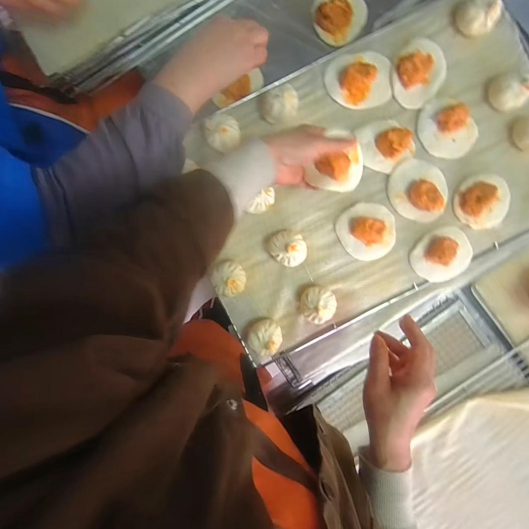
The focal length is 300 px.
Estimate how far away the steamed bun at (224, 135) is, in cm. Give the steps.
Edges: (222, 113), (222, 153)
Physical size ≈ 5.8 cm
Apparent size = 153 − 113 = 40 px
Distance = focal length × physical size ÷ apparent size = 300 × 5.8 ÷ 40 = 43.5 cm
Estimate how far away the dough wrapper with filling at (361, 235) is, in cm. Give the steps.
Edges: (335, 231), (396, 231)
Physical size ≈ 9.5 cm
Apparent size = 396 − 335 = 61 px
Distance = focal length × physical size ÷ apparent size = 300 × 9.5 ÷ 61 = 46.7 cm
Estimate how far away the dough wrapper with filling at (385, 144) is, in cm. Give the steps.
Edges: (355, 135), (413, 135)
Physical size ≈ 9.0 cm
Apparent size = 413 − 355 = 58 px
Distance = focal length × physical size ÷ apparent size = 300 × 9.0 ÷ 58 = 46.6 cm
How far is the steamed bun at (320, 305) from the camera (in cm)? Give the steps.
Edges: (317, 285), (317, 324)
Physical size ≈ 6.2 cm
Apparent size = 324 − 285 = 39 px
Distance = focal length × physical size ÷ apparent size = 300 × 6.2 ÷ 39 = 47.7 cm
